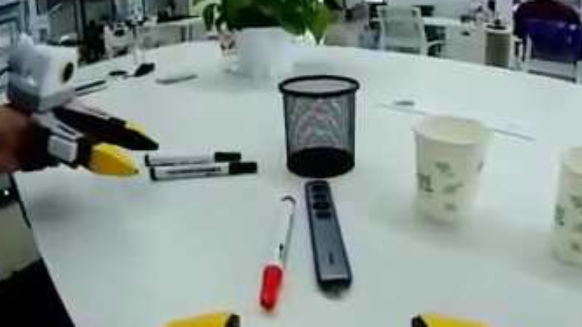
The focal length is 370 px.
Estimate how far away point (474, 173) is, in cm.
29.2
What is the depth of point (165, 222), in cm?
33.3
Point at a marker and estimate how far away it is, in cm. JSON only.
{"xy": [275, 271], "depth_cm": 25.1}
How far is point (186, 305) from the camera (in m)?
0.236
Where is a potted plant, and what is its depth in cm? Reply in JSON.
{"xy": [268, 0], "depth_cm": 79.0}
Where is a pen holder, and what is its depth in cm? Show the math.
Position in the image: (317, 100)
Endpoints: (285, 126), (353, 126)
Span in the image = 353 − 285 = 68 px
Physical span ≈ 7.5 cm
Depth = focal length × physical span ÷ span in the image = 370 × 7.5 ÷ 68 = 40.8 cm
